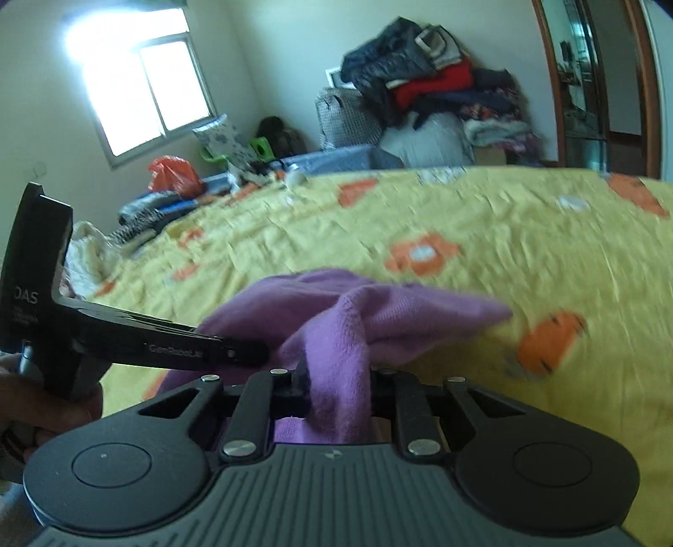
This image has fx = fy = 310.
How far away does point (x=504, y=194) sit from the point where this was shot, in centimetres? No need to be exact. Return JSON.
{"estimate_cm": 45}

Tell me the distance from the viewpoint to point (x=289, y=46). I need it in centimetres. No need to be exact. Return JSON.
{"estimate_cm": 221}

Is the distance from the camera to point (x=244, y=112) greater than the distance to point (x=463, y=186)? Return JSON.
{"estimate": true}

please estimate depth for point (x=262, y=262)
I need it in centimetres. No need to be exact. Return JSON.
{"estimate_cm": 50}

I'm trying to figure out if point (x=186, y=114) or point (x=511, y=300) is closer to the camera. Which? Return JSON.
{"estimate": "point (x=511, y=300)"}

